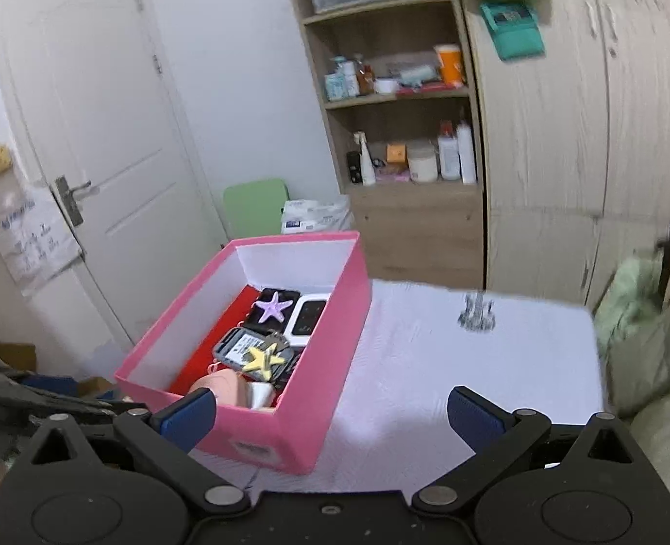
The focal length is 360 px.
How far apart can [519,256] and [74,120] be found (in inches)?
64.07

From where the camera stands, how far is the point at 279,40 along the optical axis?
121.7cm

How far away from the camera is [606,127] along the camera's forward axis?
726mm

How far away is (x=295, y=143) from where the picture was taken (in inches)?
58.03

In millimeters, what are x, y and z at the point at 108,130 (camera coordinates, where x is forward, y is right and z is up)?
(1150, -880, 589)

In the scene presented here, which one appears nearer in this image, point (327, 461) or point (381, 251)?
point (327, 461)

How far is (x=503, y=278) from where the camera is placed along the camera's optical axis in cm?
112.2

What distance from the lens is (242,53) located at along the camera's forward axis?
1.28 metres

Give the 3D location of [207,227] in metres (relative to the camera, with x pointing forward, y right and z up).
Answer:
(1.726, -0.633, 0.233)

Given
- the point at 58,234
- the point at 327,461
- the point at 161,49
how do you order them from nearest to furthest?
the point at 327,461, the point at 58,234, the point at 161,49

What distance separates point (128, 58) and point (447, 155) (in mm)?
1343

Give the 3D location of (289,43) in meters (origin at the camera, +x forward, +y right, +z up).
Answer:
(1.217, -0.172, 0.907)

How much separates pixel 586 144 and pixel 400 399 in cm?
90.8

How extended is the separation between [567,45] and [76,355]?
1836mm

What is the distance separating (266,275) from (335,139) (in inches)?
29.99

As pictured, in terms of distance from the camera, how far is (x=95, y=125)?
1.09 meters

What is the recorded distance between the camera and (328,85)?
1046 millimetres

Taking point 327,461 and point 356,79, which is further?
point 356,79

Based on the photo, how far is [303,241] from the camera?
0.49 meters

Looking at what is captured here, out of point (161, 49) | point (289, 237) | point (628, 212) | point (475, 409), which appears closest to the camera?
point (475, 409)

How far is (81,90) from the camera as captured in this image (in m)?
1.00

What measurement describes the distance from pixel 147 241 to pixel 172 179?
12.41 inches

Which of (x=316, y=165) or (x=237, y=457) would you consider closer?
(x=237, y=457)
